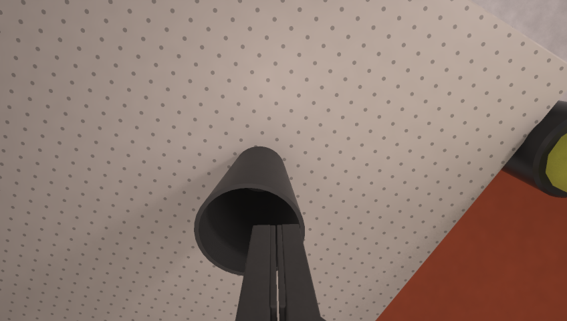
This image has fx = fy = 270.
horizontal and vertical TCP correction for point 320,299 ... right by 2.2 inches; down by 8.2 inches
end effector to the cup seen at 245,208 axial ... 4.8 inches
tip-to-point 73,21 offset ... left by 6.4 inches; up by 3.9 inches; forward by 6.4 inches
